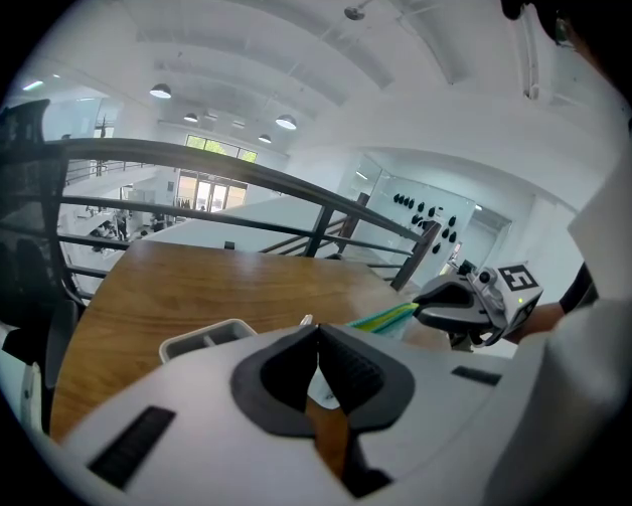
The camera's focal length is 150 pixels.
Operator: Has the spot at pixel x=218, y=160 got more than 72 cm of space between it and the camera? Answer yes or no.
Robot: No.
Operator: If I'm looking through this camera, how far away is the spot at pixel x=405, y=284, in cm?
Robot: 196.7 cm.
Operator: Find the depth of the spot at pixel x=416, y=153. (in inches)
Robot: 73.8 in.
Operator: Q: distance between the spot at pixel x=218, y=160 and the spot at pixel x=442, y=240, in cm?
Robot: 420.0 cm.
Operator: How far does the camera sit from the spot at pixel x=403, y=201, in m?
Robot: 3.828 m.
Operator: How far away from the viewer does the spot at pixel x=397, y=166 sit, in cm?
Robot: 369.5 cm.
